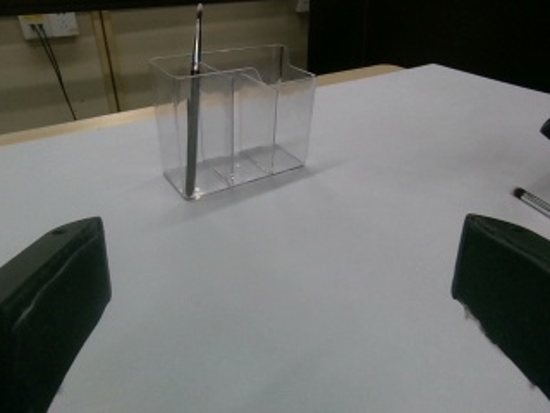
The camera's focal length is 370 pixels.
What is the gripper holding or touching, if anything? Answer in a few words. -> Nothing
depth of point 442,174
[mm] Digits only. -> 366
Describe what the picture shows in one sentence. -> A clear plastic divided holder with a thin stick-like tool in it stands on a white tabletop, with two dark gripper fingers in the foreground and part of a pen-like item at the right edge.
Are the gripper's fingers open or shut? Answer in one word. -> Open
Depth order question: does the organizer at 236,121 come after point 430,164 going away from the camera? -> no
